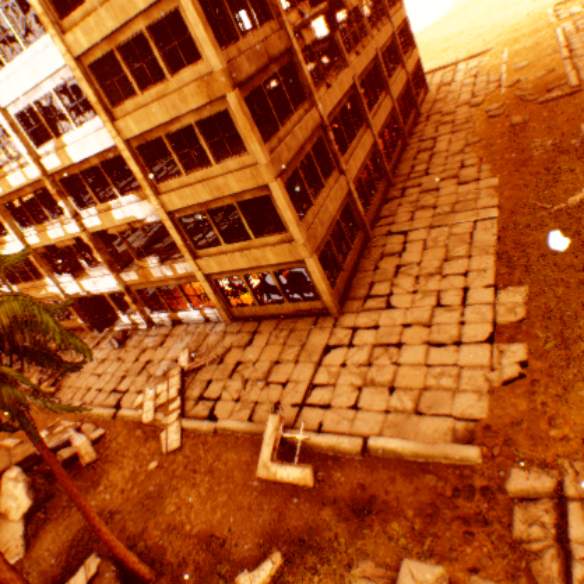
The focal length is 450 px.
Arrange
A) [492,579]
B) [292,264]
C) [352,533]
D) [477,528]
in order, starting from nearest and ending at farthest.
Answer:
[492,579], [477,528], [352,533], [292,264]

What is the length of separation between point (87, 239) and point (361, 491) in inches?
583

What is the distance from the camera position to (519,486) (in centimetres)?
955

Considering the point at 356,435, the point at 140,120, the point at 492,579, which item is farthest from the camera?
the point at 140,120

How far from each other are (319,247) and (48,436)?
12.4 m

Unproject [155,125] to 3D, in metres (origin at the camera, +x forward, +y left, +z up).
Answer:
(13.87, 4.52, 5.54)

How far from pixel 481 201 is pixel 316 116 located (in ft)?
25.1

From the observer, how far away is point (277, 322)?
18.0 metres

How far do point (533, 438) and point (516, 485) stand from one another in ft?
4.48

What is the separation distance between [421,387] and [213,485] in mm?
6381

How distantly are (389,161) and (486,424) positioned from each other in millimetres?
16442

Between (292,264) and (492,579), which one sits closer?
(492,579)

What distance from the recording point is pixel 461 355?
524 inches

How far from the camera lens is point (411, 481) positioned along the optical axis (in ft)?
36.9

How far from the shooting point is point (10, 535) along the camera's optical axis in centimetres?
1340

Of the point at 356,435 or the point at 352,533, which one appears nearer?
the point at 352,533

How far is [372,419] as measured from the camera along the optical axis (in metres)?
12.7

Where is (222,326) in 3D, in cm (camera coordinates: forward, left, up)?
(1936, 309, -142)

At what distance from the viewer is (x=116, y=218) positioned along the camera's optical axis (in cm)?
1753

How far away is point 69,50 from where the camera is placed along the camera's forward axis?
13.0 meters

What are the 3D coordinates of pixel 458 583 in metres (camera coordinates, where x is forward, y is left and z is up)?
(8.71, -2.79, -4.97)

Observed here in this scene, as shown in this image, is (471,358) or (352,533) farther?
(471,358)

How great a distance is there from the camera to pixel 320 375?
1477cm
